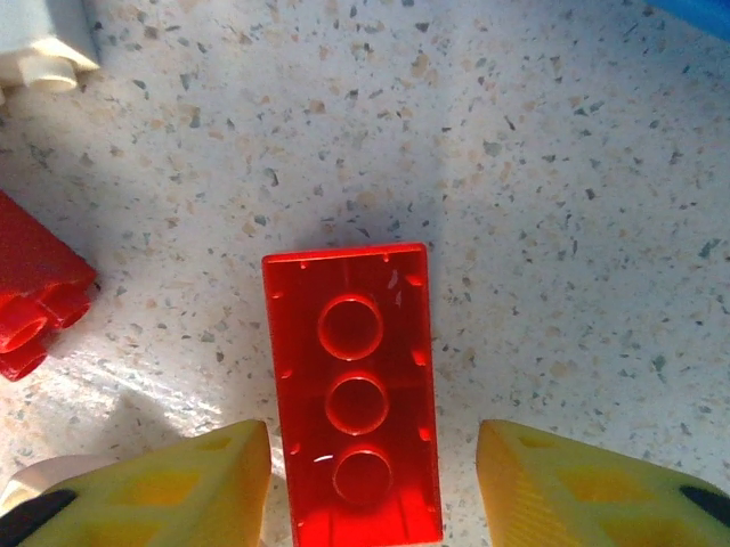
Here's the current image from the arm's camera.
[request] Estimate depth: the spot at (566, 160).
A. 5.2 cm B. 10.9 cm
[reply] B
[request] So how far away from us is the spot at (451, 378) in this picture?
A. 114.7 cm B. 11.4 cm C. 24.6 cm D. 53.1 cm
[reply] B
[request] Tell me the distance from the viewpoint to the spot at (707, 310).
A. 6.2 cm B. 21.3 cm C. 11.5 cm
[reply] C
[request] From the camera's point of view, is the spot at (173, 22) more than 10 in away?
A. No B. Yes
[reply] A
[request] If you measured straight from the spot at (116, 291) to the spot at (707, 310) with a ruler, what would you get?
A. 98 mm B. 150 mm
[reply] B
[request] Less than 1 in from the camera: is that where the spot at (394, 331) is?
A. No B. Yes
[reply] A
